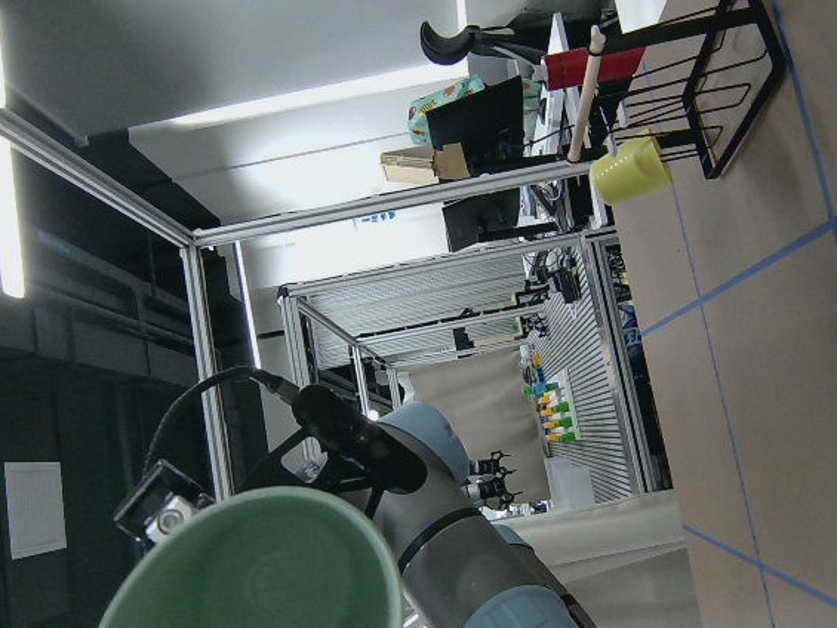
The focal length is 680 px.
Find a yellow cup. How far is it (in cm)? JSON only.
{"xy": [631, 174], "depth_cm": 82.1}
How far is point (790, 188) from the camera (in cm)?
71.2
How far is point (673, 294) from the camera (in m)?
1.181
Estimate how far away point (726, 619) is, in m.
1.241
